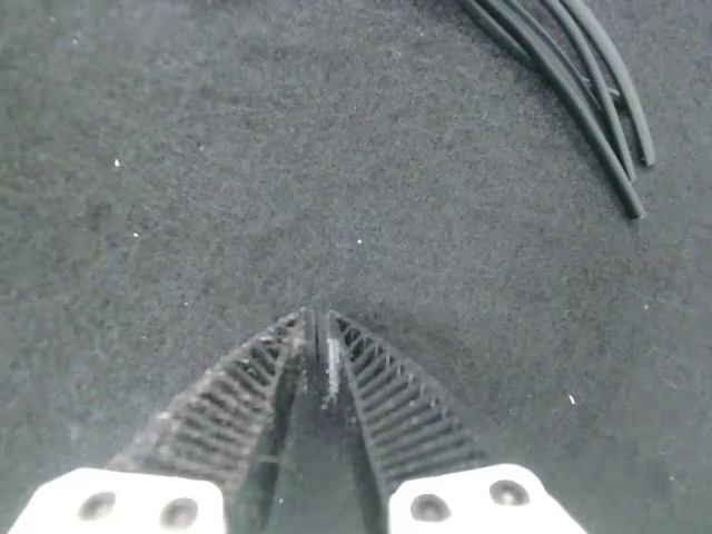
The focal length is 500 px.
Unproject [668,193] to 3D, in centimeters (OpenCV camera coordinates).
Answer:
(10.1, -2.1, 16.1)

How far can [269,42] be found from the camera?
0.465 ft

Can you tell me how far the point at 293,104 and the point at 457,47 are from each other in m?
0.053

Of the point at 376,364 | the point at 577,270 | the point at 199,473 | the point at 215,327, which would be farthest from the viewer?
the point at 577,270

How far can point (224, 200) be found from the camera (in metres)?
0.137

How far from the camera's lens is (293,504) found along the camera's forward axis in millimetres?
133

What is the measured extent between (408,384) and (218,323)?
0.056 m

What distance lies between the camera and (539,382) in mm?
149

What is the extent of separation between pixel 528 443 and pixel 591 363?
3.1 centimetres

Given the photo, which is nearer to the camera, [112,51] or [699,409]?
[112,51]

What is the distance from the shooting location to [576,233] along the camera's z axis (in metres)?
0.155

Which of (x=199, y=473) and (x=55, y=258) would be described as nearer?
(x=199, y=473)

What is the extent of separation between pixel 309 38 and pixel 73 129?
0.223 ft

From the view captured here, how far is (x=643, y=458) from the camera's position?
15.4 centimetres

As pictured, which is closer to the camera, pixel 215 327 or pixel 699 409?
pixel 215 327

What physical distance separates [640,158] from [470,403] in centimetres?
9.4

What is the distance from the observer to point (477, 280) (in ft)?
0.485

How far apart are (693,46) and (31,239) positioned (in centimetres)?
20.9

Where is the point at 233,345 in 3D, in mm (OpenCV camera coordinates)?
(-31, 23, 134)

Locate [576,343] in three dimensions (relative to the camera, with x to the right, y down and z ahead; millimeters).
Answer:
(68, 25, 152)

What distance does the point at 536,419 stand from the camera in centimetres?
14.8

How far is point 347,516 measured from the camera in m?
0.135

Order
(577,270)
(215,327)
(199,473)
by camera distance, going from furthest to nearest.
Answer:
1. (577,270)
2. (215,327)
3. (199,473)
